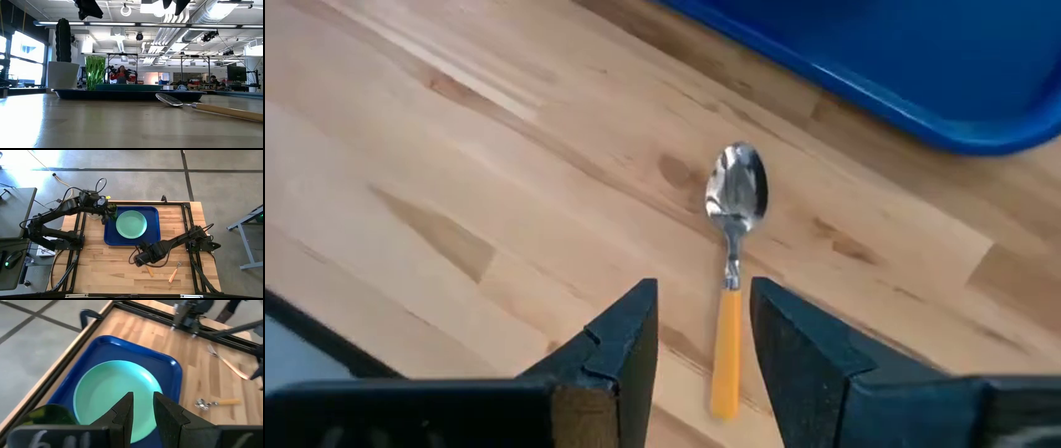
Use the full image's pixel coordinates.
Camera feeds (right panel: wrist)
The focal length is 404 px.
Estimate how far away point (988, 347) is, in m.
0.269
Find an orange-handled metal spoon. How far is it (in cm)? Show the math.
Location: (732, 267)
Endpoints: (716, 417), (741, 143)
Span in pixels = √((741 − 716)² + (417 − 143)²) = 275 px
Physical span ≈ 19.7 cm
Distance from the camera = focal length × physical span ÷ span in pixels = 404 × 19.7 ÷ 275 = 28.9 cm
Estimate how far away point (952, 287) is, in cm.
26.8
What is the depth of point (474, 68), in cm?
29.6
